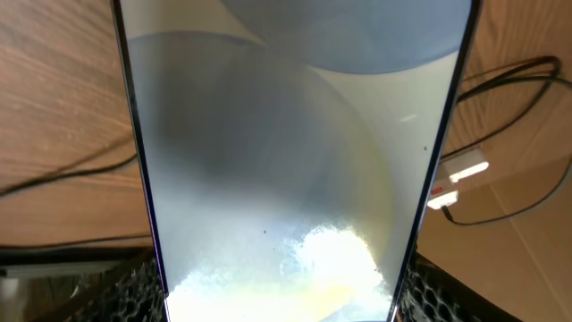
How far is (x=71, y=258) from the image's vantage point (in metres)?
0.37

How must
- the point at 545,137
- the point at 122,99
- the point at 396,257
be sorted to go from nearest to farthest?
the point at 396,257, the point at 122,99, the point at 545,137

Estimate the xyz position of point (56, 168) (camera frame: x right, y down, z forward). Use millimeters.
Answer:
(-165, 5, 206)

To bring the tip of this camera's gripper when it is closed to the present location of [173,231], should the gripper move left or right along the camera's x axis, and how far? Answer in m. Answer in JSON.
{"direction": "left", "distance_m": 0.032}

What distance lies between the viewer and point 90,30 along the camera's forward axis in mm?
124

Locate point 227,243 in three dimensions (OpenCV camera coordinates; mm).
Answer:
(-17, 24, 85)

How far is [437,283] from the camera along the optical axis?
2.81 inches

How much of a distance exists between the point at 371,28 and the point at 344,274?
2.64 inches

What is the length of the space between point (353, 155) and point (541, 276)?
85.6 centimetres

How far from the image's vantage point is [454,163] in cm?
44.1

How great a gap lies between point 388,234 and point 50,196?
0.27m

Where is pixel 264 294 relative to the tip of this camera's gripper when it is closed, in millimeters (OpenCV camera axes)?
(-6, 9, -3)

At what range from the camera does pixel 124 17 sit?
0.204ft

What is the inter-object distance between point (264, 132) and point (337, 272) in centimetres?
4.7

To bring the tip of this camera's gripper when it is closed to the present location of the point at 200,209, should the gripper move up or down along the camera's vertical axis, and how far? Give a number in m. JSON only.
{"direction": "up", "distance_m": 0.020}

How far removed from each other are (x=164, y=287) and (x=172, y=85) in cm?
6.0

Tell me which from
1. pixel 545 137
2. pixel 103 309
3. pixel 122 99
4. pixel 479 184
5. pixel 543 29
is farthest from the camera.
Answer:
pixel 479 184

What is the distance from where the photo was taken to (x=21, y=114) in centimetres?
15.4

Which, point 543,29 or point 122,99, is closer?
point 122,99

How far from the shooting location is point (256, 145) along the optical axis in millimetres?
74

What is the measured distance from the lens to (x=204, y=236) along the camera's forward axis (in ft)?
0.28

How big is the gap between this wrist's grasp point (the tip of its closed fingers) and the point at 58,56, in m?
0.14

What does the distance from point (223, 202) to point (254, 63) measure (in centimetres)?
3.8

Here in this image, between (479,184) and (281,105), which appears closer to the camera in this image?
(281,105)

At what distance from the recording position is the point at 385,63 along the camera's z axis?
6.5cm

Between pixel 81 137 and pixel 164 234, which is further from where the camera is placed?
pixel 81 137

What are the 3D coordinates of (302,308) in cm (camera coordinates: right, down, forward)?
(0.5, 4.7, 9.3)
